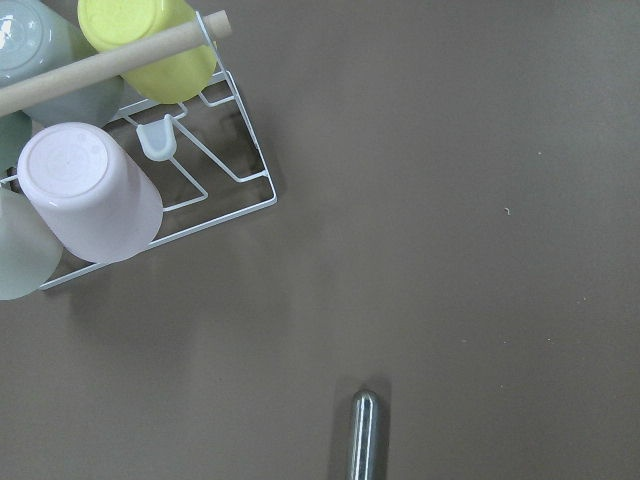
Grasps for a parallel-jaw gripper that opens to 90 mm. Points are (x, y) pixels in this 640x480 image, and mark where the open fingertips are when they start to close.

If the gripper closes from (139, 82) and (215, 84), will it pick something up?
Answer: No

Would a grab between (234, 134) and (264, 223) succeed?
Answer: No

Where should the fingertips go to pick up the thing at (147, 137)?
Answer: [[146, 169], [201, 134]]

